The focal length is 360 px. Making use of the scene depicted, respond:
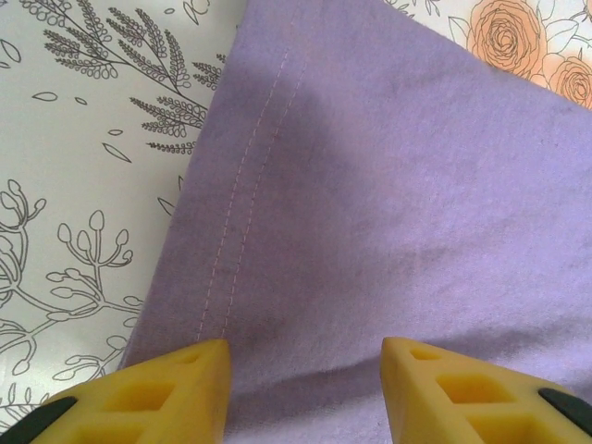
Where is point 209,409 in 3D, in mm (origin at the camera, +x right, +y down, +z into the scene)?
(-19, 39, 76)

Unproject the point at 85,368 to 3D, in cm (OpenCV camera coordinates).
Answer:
(-6.5, 4.4, 10.8)

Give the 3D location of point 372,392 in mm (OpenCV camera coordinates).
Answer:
(26, 60, 125)

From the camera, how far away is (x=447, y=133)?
0.446 feet

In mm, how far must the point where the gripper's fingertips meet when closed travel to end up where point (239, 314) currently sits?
27

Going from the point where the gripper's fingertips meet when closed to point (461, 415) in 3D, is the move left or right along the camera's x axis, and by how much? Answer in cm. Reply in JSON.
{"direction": "right", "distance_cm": 2.4}

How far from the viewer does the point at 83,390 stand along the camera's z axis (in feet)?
0.22

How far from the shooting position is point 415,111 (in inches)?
5.23

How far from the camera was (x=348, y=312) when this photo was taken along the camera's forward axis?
0.12 metres

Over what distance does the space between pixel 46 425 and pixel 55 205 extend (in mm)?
68

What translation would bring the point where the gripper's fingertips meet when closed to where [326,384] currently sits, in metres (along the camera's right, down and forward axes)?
(0.008, 0.020, 0.026)

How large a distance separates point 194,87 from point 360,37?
0.198 ft

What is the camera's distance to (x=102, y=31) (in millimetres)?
106

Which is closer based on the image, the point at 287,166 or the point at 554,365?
the point at 287,166

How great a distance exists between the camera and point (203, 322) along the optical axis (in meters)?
0.11

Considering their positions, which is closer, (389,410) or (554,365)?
(389,410)

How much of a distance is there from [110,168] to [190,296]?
0.149 ft

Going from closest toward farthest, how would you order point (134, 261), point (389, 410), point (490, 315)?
1. point (389, 410)
2. point (134, 261)
3. point (490, 315)

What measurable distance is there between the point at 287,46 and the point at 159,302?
87mm

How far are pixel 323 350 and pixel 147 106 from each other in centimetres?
9.6

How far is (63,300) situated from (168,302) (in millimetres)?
33

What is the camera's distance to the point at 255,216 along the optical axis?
11.2 centimetres

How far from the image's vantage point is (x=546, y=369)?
14.8 centimetres

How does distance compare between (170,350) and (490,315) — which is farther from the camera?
(490,315)

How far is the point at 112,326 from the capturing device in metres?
0.11

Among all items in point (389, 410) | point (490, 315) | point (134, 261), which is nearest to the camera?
point (389, 410)

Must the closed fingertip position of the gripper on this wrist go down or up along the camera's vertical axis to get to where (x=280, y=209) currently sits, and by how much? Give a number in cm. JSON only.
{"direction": "up", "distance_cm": 3.9}
